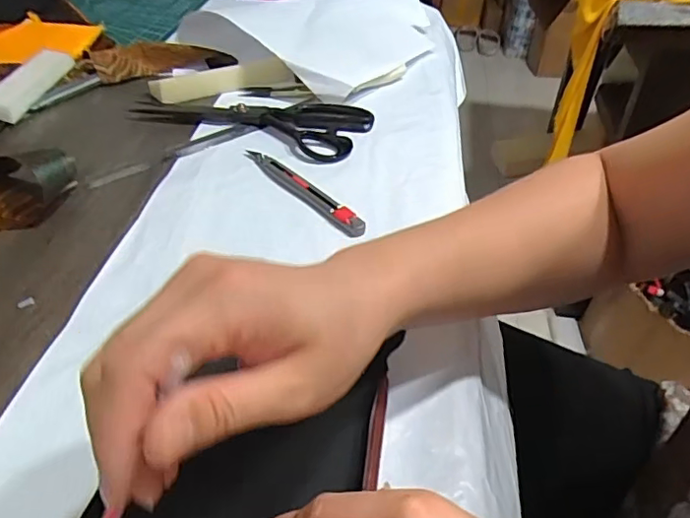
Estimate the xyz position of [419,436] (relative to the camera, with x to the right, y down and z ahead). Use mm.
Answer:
(43, 103, 324)

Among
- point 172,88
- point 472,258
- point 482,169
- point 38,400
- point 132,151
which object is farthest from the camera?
point 482,169

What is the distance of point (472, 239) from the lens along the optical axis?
301 mm

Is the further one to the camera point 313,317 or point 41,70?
point 41,70

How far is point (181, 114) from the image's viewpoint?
59.1 centimetres

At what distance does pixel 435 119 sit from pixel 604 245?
1.002ft

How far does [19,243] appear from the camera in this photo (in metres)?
0.440

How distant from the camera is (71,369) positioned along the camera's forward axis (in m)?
0.336

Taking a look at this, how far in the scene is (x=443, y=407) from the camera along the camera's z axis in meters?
0.341

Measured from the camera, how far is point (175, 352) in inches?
7.02

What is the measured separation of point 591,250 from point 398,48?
19.13 inches

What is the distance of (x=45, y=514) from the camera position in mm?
283

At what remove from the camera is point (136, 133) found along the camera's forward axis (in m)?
0.584

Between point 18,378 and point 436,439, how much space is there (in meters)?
0.258

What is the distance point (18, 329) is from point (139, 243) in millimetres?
99

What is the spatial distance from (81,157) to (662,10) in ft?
2.728

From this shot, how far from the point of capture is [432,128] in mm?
592

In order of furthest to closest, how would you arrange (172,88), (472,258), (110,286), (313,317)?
(172,88)
(110,286)
(472,258)
(313,317)

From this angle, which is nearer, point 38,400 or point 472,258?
point 472,258

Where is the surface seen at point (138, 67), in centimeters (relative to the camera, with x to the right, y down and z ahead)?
(-24.2, -22.4, 65.8)

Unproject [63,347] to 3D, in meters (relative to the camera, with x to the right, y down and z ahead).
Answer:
(-0.177, 0.056, 0.354)

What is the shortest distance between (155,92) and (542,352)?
0.488 metres

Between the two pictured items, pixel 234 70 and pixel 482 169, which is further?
pixel 482 169
